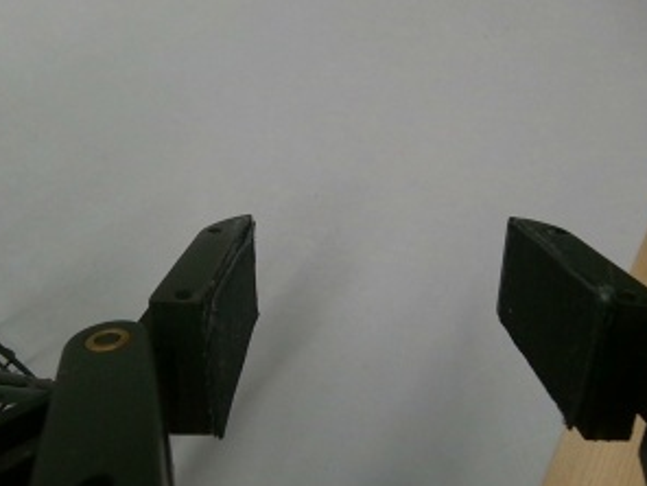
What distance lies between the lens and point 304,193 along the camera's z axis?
16.8 cm

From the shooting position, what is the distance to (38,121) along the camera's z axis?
15.7 cm

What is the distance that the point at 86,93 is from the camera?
0.537 ft

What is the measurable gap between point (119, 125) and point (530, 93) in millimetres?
167

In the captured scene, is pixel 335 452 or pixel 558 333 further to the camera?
pixel 335 452

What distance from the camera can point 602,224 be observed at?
7.47 inches

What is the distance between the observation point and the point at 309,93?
0.597 feet

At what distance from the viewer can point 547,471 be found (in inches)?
6.18

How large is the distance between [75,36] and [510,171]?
171 mm

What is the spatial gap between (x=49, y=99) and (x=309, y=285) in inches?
4.22

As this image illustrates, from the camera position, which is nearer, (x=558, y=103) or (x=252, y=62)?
(x=252, y=62)

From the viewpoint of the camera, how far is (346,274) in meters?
0.161

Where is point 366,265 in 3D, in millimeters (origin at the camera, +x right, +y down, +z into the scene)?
(15, 8, 164)

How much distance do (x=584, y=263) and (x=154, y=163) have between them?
0.436 feet

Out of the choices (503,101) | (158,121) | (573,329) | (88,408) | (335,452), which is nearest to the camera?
(88,408)

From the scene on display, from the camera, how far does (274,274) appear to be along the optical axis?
0.156m

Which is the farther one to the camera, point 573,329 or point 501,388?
point 501,388

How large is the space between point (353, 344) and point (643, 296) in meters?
0.095

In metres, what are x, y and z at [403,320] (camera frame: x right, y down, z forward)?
(0.027, 0.026, 0.160)

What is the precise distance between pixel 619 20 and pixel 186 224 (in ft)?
0.763

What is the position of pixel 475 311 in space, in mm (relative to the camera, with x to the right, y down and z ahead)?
(54, 24, 166)

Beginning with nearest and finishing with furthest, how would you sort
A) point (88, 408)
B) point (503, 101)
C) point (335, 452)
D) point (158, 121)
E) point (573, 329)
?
1. point (88, 408)
2. point (573, 329)
3. point (335, 452)
4. point (158, 121)
5. point (503, 101)

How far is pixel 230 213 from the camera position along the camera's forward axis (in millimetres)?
160
